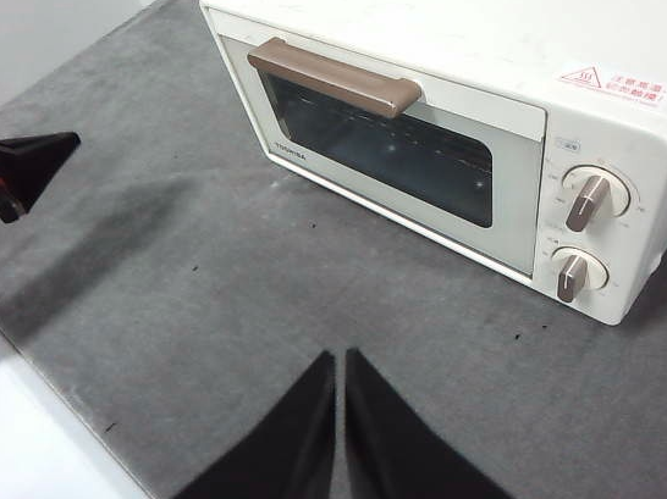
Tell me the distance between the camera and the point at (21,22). 137.5 centimetres
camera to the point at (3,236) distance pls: 62.9 centimetres
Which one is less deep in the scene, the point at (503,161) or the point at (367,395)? the point at (367,395)
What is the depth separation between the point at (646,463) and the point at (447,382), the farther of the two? 6.0 centimetres
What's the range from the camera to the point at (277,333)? 47.3 centimetres
